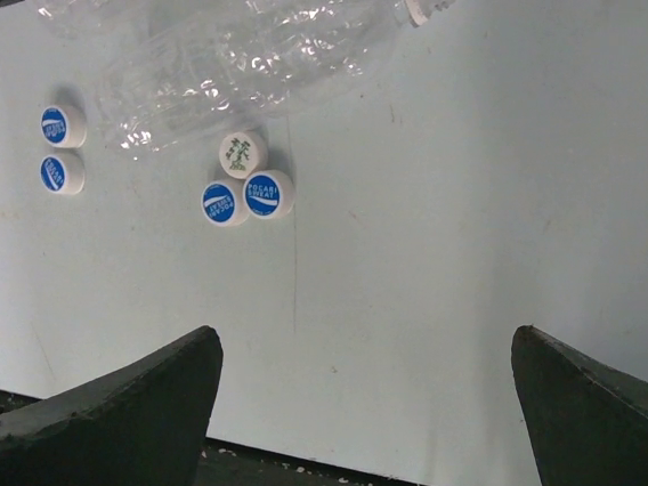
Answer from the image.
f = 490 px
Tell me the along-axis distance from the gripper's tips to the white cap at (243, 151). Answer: Approx. 17.0 centimetres
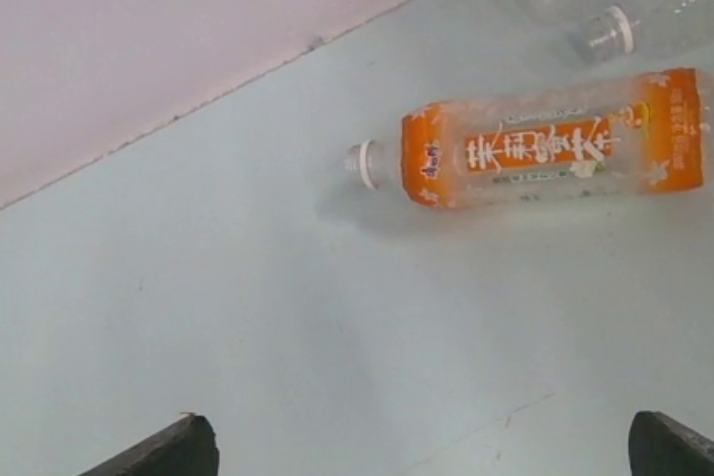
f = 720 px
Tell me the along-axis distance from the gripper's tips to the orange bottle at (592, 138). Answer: Approx. 25.0 centimetres
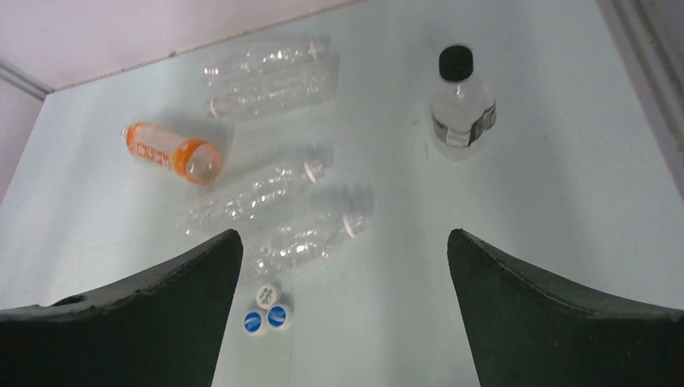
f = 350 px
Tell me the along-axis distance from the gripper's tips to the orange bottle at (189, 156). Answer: Approx. 27.6 centimetres
